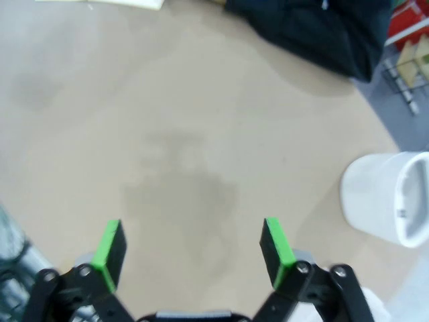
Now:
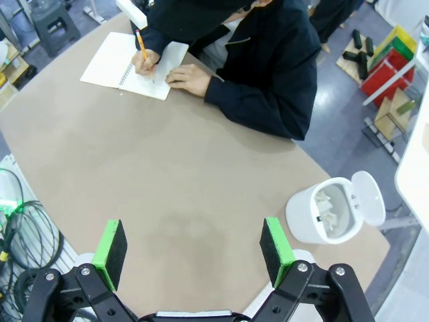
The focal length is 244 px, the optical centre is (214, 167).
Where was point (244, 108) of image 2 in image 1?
[294, 23]
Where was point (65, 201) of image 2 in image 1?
[17, 181]
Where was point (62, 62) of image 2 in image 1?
out of view
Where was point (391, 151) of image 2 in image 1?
[411, 100]
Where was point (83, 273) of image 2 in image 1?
on the gripper
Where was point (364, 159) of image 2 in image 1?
[385, 104]
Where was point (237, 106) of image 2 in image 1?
[281, 20]
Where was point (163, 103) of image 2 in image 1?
[159, 14]
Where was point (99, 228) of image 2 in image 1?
[67, 219]
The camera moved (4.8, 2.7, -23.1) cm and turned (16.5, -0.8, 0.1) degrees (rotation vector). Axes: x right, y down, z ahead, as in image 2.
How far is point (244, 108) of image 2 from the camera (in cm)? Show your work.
Match in image 1: (294, 23)
Lens distortion: too large to triangulate
Depth ≈ 58.0 cm
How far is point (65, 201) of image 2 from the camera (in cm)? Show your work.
Match in image 1: (17, 181)
Lens distortion: too large to triangulate
Depth ≈ 53.1 cm
